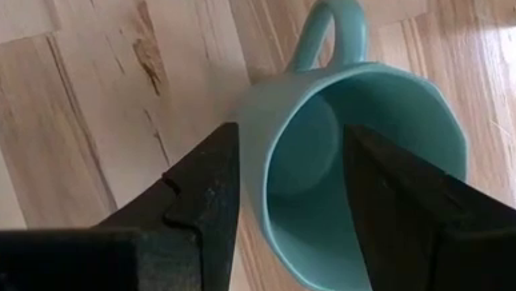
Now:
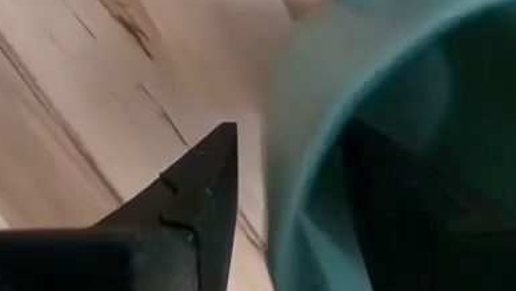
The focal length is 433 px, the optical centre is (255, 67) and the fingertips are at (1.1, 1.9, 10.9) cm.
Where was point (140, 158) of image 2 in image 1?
[133, 165]
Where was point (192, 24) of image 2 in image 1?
[189, 76]
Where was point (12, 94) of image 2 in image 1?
[55, 100]
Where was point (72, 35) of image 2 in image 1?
[109, 69]
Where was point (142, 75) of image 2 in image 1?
[148, 105]
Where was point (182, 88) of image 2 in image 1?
[173, 118]
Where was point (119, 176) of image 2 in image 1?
[114, 177]
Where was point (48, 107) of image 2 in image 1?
[78, 114]
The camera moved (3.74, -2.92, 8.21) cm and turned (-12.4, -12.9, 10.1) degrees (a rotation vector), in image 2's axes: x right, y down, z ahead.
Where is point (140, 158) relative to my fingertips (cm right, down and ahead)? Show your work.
Same point in image 1: (133, 165)
Lens distortion: small
Corrected for the turn = (133, 165) rotated by (12.4, 12.9, -10.1) degrees = (245, 78)
Parallax in x = 245 - 140 = 105 px
Pixels from centre = 245 - 255 = -10 px
Depth = (focal length × move right - pixels from centre × move ahead) / parallax = (433 × 3.74 - (-10) × 8.21) / 105 = (1619.42 - (-82.1)) / 105 = 1701.52 / 105 = 16.2 cm
Right of the camera = (x - centre x) × depth / focal length = (140 - 255) × 16.2 / 433 = -4.3 cm
Down from the camera = (y - centre y) × depth / focal length = (158 - 67) × 16.2 / 433 = 3.4 cm
From the fingertips = (right, down, depth) - fingertips = (-4.3, 3.4, 16.2) - (1.1, 1.9, 10.9) = (-5.4, 1.5, 5.3) cm
Between the fingers? no
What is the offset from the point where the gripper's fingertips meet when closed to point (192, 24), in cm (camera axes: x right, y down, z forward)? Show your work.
Same point in image 1: (189, 76)
Lens distortion: small
Corrected for the turn = (189, 76) rotated by (12.4, 12.9, -10.1) degrees = (281, -15)
Parallax in x = 281 - 192 = 89 px
Pixels from centre = 281 - 255 = 26 px
Depth = (focal length × move right - pixels from centre × move ahead) / parallax = (433 × 3.74 - 26 × 8.21) / 89 = (1619.42 - 213.46) / 89 = 1405.96 / 89 = 15.8 cm
Right of the camera = (x - centre x) × depth / focal length = (192 - 255) × 15.8 / 433 = -2.3 cm
Down from the camera = (y - centre y) × depth / focal length = (24 - 67) × 15.8 / 433 = -1.6 cm
From the fingertips = (right, down, depth) - fingertips = (-2.3, -1.6, 15.8) - (1.1, 1.9, 10.9) = (-3.4, -3.5, 4.9) cm
Between the fingers? no
